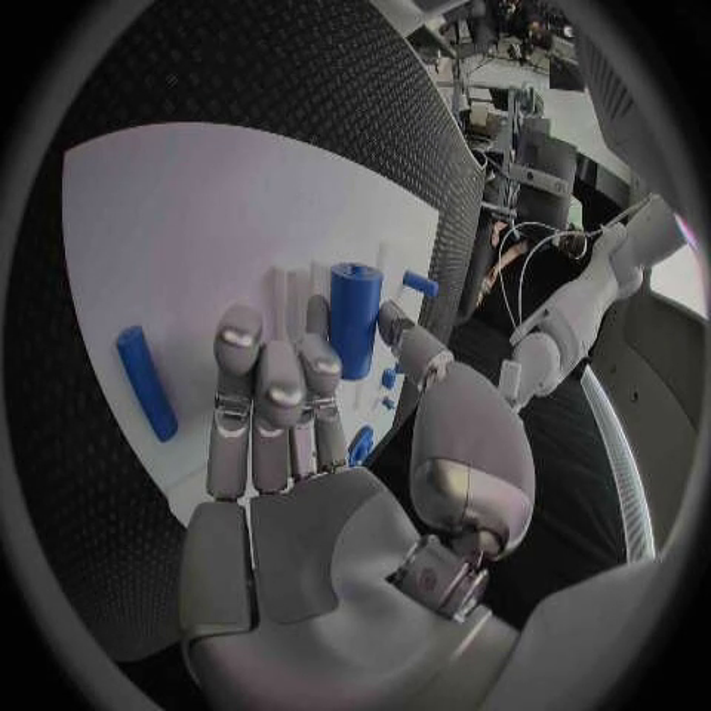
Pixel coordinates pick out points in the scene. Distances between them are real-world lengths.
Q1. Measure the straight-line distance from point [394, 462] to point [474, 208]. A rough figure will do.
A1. about 24 in

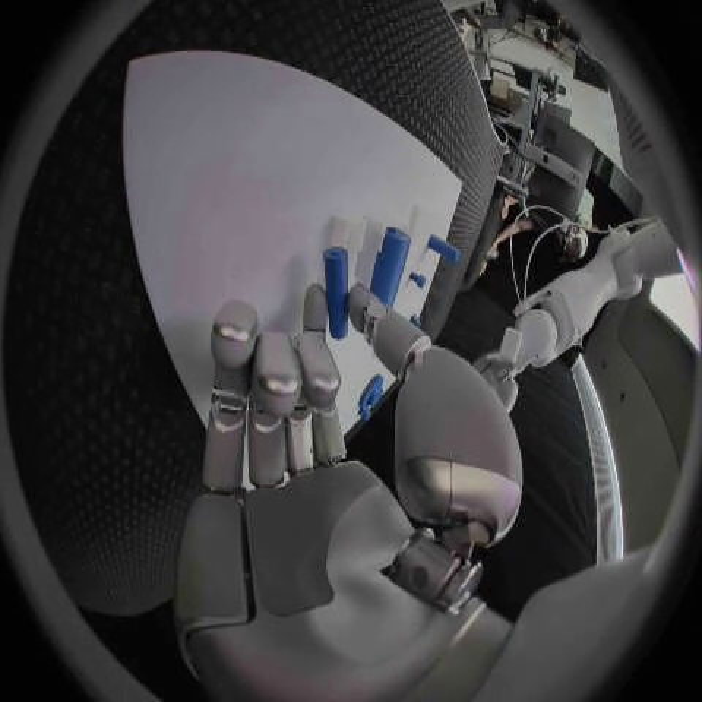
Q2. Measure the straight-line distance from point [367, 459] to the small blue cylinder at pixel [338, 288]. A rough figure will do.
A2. about 16 in

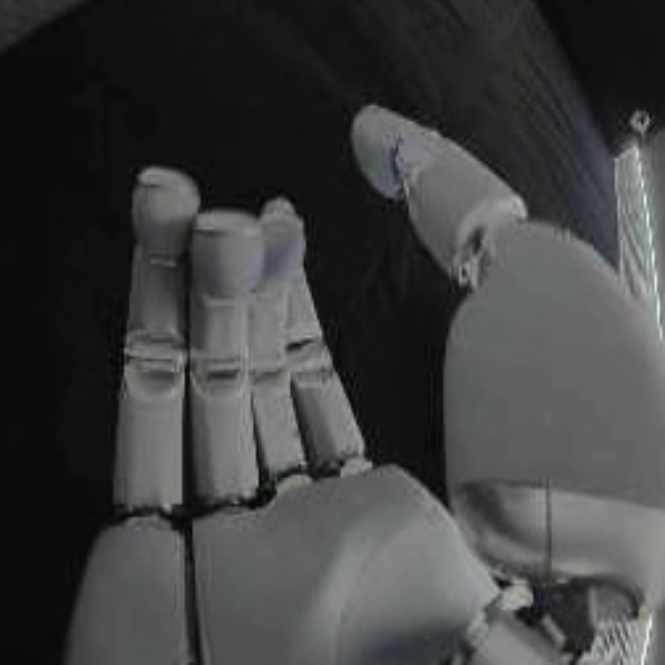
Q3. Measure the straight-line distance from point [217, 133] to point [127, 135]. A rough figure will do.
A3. about 3 in

